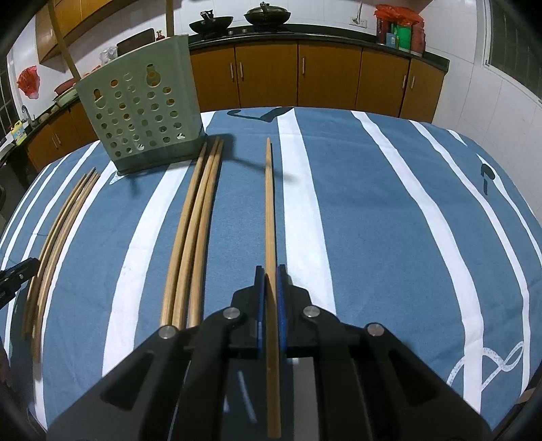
Operator: 76 millimetres: is the table seen at x=372, y=210 farther than that from the camera? (Y/N)
Robot: Y
Operator: Tell me how far into the scene the green holder seen at x=139, y=109 sits, measured from the camera. Roughly is fine.
Robot: 163 millimetres
Operator: Identify whichever of the point at x=325, y=55 and the point at x=255, y=183 lies farther from the camera.
Robot: the point at x=325, y=55
Operator: Say the depth of the point at x=153, y=327. Roughly is fine.
Robot: 110 millimetres
Operator: distance camera the point at x=213, y=256
Roughly is fine.
Robot: 145 millimetres
